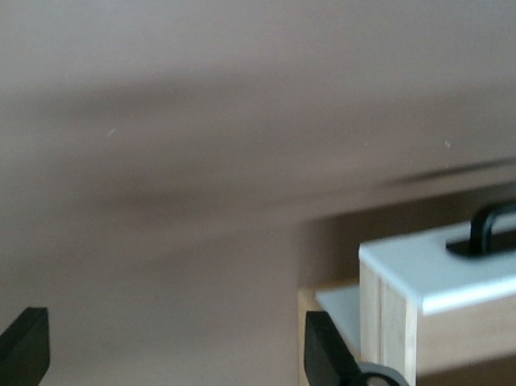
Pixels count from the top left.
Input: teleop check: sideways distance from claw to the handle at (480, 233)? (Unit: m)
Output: 0.220 metres right
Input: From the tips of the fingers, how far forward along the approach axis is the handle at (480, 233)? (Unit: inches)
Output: approx. 6.6 inches
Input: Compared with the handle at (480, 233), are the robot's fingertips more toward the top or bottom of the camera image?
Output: bottom
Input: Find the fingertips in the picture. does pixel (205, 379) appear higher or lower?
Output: lower
